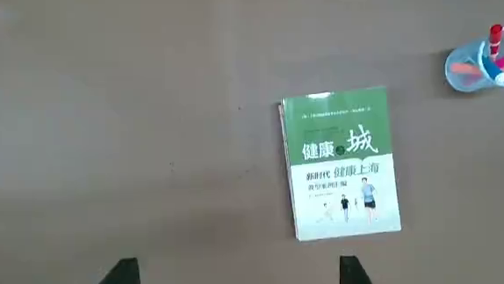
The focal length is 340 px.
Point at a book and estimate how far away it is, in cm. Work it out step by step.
Location: (336, 133)
Edges: (331, 92), (347, 235)
Apparent size = √((347 - 331)² + (235 - 92)²) = 144 px
True size ≈ 23.8 cm
Distance from the camera = focal length × true size / apparent size = 340 × 23.8 / 144 = 56.2 cm
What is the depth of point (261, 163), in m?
0.606
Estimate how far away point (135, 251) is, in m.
0.608
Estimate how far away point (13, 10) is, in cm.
60.3
